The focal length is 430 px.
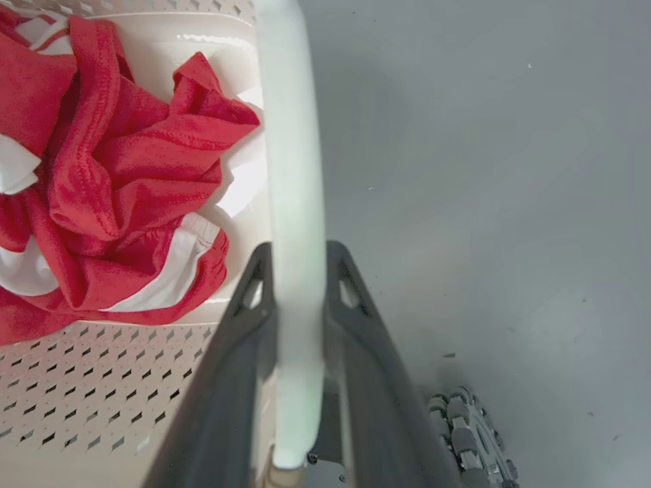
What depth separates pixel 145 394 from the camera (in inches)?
8.61

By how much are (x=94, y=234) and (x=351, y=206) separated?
31.1 centimetres

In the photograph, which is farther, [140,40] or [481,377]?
[481,377]

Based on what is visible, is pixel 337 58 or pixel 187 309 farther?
pixel 337 58

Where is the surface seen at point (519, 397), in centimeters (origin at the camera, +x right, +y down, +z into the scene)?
(22.4, 17.8, 51.5)

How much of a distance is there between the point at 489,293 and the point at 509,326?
0.045m

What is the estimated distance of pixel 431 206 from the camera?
46.6 centimetres

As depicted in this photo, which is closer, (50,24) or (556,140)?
(50,24)

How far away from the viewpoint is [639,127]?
1.353 feet

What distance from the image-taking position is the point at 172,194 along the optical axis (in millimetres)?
230

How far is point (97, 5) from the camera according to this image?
0.717ft

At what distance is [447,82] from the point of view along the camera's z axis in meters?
0.427

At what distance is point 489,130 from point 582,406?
1.096 feet

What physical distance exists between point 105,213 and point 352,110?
309mm

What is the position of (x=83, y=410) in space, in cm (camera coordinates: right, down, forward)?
(-12.1, 8.3, 20.5)

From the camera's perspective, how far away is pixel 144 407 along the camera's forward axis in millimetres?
213

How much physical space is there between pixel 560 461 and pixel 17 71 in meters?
0.665

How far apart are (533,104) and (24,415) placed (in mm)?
468

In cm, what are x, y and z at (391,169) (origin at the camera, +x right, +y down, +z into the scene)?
(6.9, -8.1, 46.1)

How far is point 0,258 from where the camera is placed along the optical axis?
207 mm

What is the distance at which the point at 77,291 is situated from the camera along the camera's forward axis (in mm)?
213
